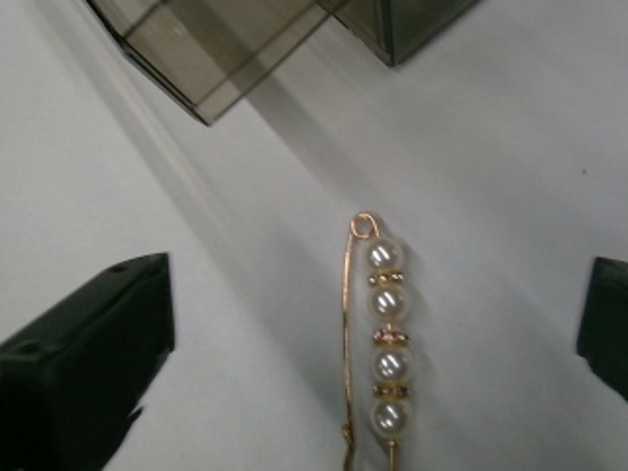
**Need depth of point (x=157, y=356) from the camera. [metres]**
Approximately 0.07 meters.

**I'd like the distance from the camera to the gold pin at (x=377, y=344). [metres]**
Approximately 0.12 meters.

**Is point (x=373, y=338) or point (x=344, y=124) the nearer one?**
Point (x=373, y=338).

